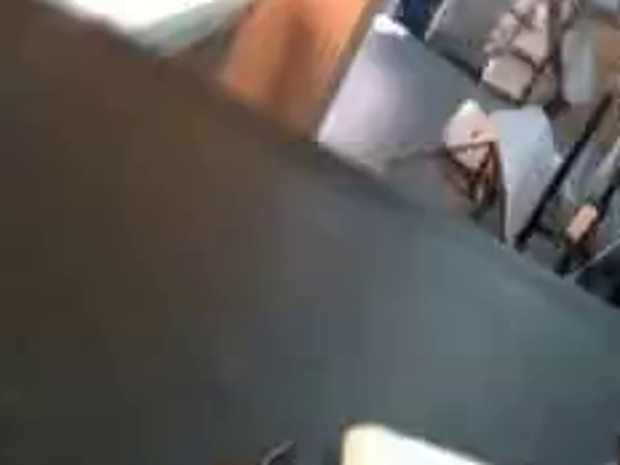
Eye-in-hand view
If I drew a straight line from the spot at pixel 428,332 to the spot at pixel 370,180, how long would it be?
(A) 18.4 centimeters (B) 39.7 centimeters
A
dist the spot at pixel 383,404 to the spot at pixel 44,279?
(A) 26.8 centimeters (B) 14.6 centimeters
B
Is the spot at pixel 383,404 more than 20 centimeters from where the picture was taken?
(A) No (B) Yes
B
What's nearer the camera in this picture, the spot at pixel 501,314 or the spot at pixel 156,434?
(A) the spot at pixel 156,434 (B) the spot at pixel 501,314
A
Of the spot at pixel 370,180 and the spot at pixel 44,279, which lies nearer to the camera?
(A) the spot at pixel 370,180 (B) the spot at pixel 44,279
B
